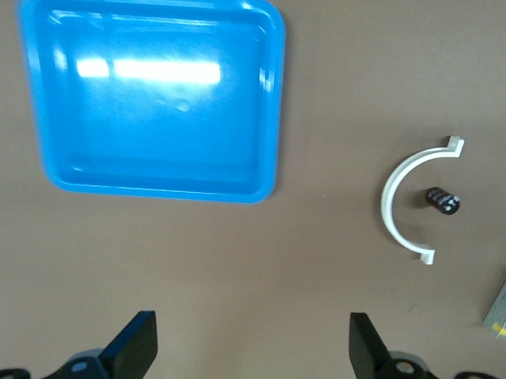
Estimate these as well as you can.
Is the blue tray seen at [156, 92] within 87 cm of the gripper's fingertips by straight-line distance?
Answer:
yes
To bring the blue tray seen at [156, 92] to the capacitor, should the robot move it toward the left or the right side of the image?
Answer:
right
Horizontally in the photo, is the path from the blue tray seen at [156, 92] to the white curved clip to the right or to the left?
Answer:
right
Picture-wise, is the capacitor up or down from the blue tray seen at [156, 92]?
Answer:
down
